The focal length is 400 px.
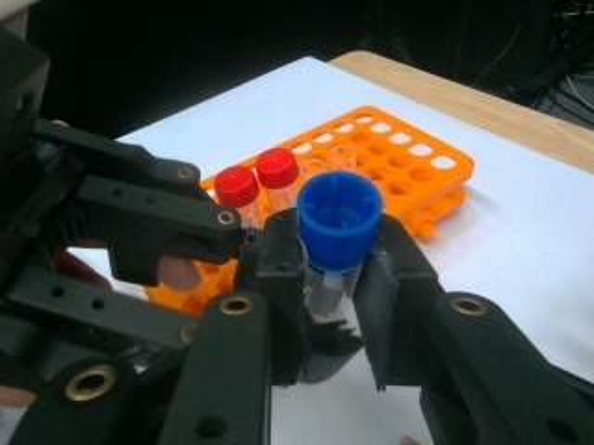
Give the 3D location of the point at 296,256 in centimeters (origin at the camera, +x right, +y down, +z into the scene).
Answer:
(0.0, 0.6, 7.2)

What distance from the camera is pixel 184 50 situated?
3.350ft

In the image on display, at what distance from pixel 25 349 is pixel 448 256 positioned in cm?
27.1

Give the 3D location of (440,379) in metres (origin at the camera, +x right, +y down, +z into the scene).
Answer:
(0.023, 0.025, 0.065)

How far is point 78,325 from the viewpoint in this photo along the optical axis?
0.310ft

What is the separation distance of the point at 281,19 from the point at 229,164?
1.027 meters

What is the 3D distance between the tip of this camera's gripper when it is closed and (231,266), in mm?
147

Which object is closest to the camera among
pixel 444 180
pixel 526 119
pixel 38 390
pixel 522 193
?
pixel 38 390

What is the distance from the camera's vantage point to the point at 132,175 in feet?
0.434

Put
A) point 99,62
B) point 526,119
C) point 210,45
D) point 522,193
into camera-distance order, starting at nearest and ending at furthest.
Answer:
point 522,193, point 526,119, point 99,62, point 210,45

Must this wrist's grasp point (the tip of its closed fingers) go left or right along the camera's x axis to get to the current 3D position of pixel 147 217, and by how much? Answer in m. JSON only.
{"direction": "left", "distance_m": 0.053}

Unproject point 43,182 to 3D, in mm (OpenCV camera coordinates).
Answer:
(-71, -11, 110)

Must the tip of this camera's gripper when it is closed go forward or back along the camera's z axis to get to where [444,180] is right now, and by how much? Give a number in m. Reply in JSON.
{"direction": "forward", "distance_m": 0.173}

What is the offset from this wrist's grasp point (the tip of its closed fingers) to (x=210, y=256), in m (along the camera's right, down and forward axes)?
(-0.035, 0.005, 0.022)

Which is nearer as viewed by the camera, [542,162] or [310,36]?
[542,162]

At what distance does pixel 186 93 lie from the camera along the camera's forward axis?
1.071m

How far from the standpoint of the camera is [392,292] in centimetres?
6.9

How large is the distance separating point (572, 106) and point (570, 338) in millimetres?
1619

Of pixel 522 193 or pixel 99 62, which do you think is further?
pixel 99 62

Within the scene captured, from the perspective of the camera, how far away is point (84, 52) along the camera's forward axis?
843 millimetres

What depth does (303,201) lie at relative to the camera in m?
0.071

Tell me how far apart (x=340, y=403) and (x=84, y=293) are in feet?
0.580

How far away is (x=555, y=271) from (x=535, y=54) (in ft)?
4.588

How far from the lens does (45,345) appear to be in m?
0.090

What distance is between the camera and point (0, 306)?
93mm

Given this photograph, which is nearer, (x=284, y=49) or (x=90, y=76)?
(x=90, y=76)

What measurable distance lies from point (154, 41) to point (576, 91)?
155.6 centimetres
